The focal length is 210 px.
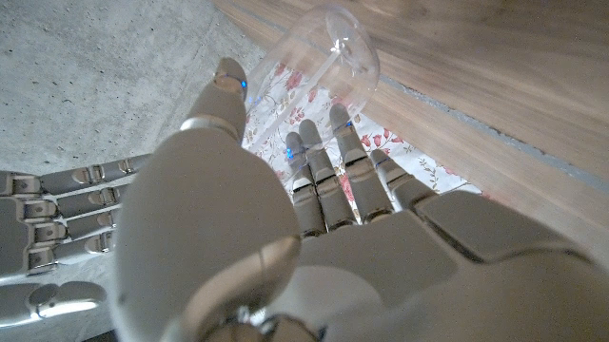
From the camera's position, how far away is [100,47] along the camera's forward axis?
1.710 ft

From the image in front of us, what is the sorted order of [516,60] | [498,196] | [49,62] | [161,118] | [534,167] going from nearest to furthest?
[516,60] → [534,167] → [498,196] → [49,62] → [161,118]

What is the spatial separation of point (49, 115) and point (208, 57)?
0.426 m

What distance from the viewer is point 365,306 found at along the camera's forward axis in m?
0.049

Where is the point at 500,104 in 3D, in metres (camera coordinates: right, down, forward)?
(0.139, -0.046, 0.147)

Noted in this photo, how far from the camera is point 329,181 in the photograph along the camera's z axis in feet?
0.430

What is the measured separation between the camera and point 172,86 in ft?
2.185

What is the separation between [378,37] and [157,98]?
2.327 ft

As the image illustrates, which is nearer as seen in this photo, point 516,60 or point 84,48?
point 516,60

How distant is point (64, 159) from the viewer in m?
0.605

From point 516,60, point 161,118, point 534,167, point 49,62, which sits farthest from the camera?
point 161,118

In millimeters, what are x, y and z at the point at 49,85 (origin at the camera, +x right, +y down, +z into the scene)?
(-598, -199, 505)

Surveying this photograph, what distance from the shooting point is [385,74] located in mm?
230

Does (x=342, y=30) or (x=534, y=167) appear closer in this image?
(x=342, y=30)

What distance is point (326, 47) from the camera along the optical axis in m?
0.127

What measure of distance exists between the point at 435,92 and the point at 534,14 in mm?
109

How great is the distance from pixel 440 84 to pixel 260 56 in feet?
2.473

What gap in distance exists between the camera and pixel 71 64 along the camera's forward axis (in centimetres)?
50.8

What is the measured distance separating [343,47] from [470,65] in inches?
3.20

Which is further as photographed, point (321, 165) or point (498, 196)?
point (498, 196)

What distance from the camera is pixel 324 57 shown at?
12.7cm

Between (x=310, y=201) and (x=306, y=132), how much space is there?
0.040 metres

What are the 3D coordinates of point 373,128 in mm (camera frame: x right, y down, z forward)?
(177, -107, 510)
